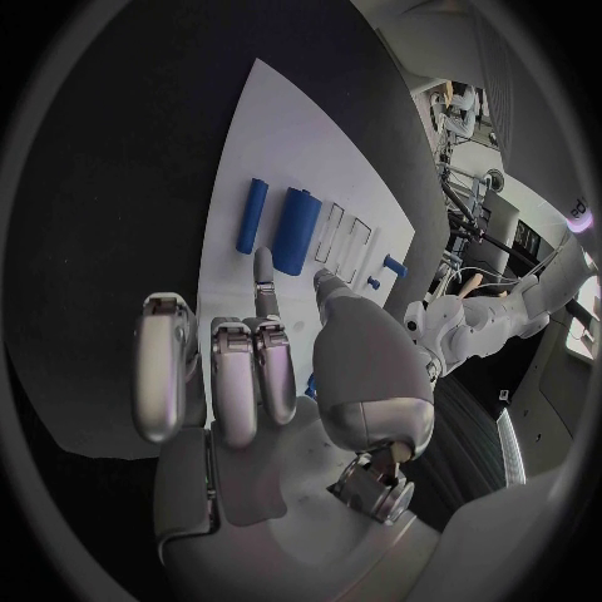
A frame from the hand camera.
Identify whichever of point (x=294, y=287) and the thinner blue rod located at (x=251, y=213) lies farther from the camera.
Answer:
point (x=294, y=287)
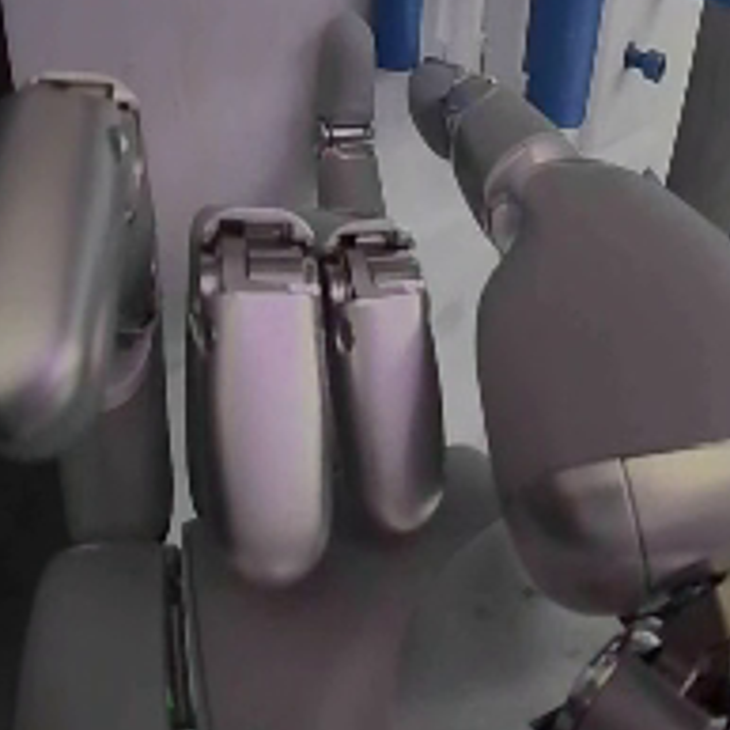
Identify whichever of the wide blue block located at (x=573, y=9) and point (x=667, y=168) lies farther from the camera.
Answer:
point (x=667, y=168)
